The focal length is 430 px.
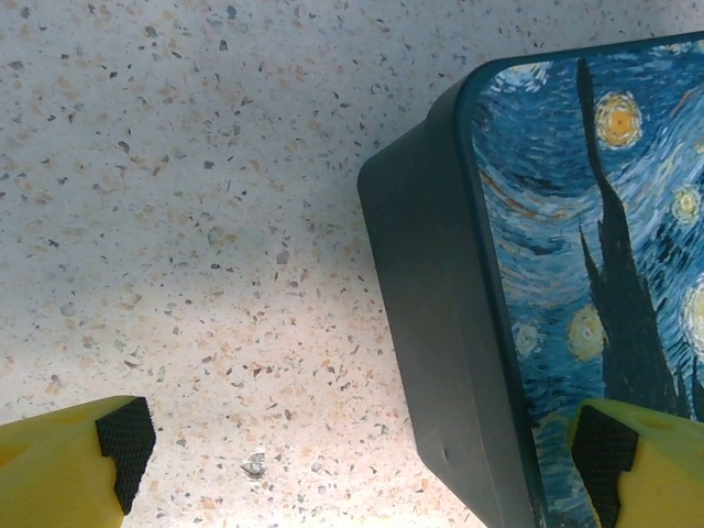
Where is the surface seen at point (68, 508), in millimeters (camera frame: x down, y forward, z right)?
(40, 70, -47)

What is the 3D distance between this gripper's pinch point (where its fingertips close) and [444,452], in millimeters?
51

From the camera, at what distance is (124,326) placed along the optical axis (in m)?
0.134

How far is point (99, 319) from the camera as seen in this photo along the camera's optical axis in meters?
0.132

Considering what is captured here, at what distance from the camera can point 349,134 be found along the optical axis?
154 millimetres

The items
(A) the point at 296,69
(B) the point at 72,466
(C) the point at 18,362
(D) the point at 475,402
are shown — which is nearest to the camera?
(B) the point at 72,466

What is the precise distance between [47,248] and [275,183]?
7.2 centimetres

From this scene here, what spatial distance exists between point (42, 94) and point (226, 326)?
0.089 metres

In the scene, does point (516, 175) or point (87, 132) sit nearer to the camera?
point (516, 175)

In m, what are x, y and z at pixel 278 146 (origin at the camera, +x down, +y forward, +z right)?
(-0.040, 0.147, -0.025)

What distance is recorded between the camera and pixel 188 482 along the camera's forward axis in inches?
5.47

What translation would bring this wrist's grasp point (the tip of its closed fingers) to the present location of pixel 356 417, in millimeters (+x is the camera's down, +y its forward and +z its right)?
(22, 62, 1)

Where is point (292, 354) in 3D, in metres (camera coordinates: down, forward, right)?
(0.032, 0.148, -0.021)

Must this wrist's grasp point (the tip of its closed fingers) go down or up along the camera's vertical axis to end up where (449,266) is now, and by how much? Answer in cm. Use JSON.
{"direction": "up", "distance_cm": 3.3}

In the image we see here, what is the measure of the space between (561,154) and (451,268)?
0.033 meters

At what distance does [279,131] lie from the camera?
0.147 m

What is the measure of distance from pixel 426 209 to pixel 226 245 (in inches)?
2.84

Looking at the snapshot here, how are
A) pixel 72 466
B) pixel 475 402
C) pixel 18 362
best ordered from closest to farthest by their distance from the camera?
pixel 72 466
pixel 475 402
pixel 18 362

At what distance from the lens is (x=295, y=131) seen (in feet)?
0.488

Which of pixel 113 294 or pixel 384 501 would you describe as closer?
pixel 113 294

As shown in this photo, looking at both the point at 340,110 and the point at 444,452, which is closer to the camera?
the point at 444,452

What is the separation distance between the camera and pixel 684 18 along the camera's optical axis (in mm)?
200

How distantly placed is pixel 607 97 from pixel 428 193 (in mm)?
43

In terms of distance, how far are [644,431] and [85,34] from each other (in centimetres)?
17.5

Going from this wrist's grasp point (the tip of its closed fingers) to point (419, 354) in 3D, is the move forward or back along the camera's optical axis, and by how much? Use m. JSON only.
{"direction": "forward", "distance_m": 0.038}

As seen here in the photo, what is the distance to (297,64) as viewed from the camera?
14.9cm

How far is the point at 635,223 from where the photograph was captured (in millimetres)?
95
